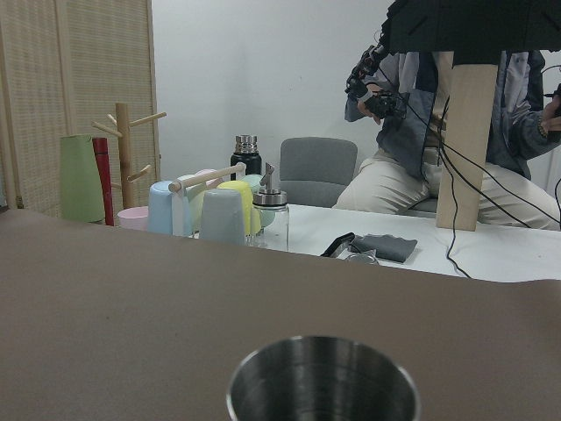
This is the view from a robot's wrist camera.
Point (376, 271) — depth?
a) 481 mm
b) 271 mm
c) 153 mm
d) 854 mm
a)
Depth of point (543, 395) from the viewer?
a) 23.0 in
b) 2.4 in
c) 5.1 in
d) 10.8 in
d)
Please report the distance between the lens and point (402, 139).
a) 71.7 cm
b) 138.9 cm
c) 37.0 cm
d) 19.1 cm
b)
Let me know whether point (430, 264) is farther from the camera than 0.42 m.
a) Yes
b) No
a)
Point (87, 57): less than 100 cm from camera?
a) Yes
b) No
b)
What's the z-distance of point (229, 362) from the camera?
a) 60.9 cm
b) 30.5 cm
b)
